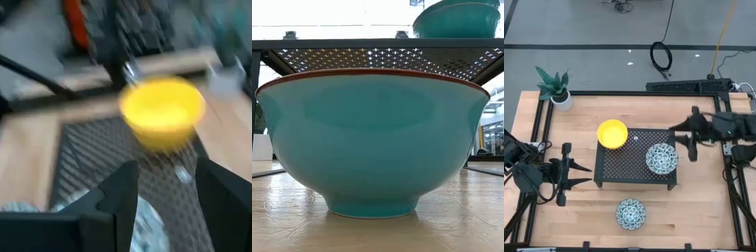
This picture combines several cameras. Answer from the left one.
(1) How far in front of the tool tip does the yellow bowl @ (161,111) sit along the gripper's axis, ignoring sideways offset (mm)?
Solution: It's 218 mm.
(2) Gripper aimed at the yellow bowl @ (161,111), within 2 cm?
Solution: No
